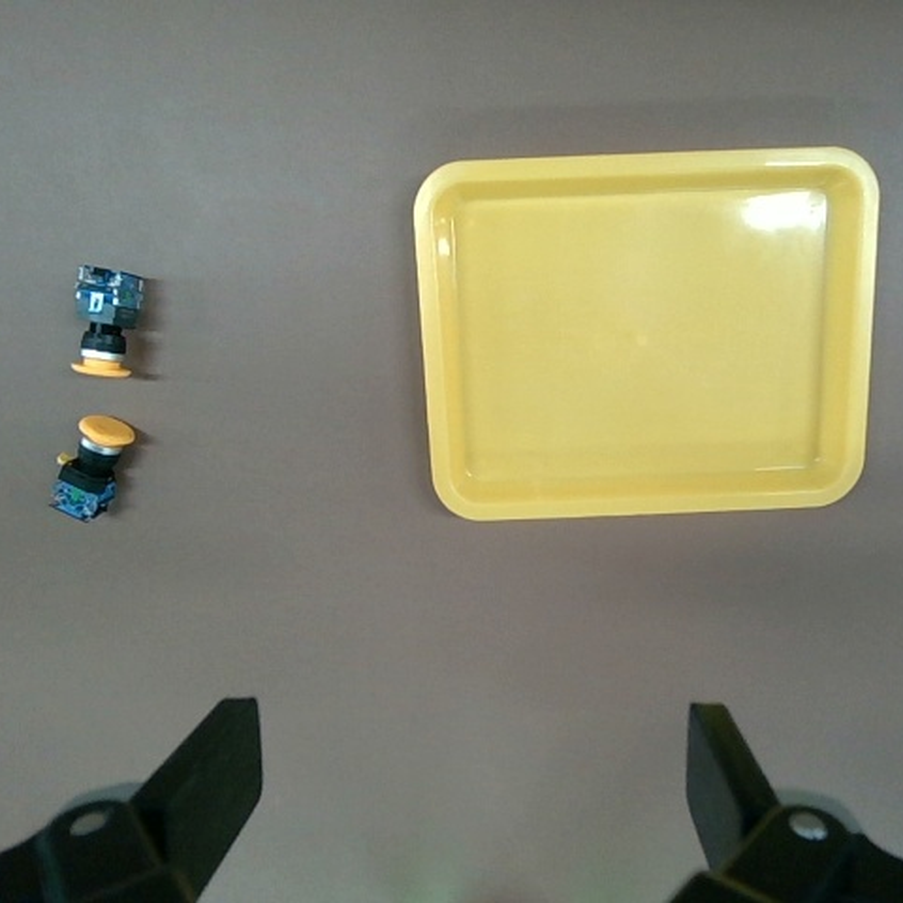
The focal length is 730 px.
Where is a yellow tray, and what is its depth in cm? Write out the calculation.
Pixel: (648, 168)
Edges: (422, 343), (872, 324)
Size in the image = sqrt((872 - 422)^2 + (343 - 324)^2) = 450 px
Actual size: about 33.6 cm
Distance = focal length * actual size / size in the image = 730 * 33.6 / 450 = 54.5 cm
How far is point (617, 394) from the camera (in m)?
0.574
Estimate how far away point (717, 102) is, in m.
0.528
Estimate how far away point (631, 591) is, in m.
0.607
